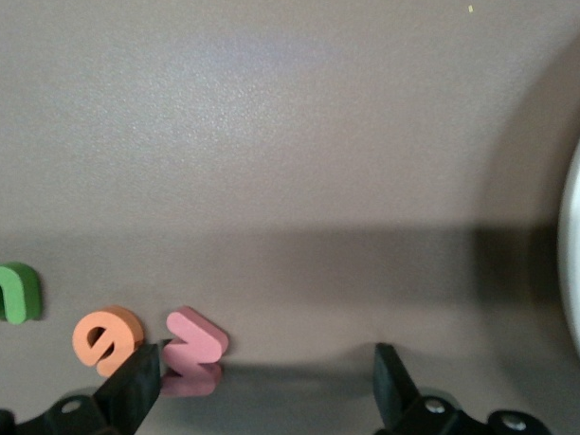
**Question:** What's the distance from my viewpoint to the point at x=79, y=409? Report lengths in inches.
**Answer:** 4.1

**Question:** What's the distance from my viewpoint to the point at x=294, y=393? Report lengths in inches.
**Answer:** 5.8

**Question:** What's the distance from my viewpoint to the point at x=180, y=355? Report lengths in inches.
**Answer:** 5.7

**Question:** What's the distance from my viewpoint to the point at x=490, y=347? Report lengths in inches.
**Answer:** 5.5

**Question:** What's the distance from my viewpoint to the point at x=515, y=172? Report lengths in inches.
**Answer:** 5.2

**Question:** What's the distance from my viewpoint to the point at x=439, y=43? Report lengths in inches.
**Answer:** 5.2

